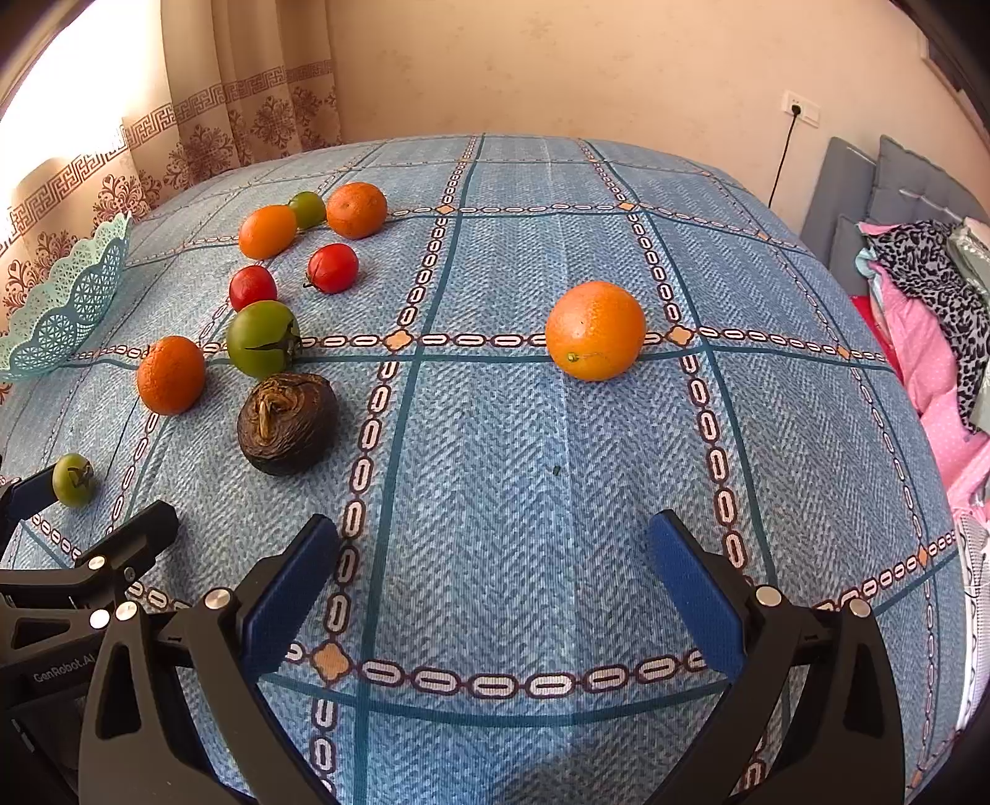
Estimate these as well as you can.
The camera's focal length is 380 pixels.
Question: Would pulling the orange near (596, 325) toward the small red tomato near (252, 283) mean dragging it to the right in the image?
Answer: No

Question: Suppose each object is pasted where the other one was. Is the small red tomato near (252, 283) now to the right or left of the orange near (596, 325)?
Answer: Right

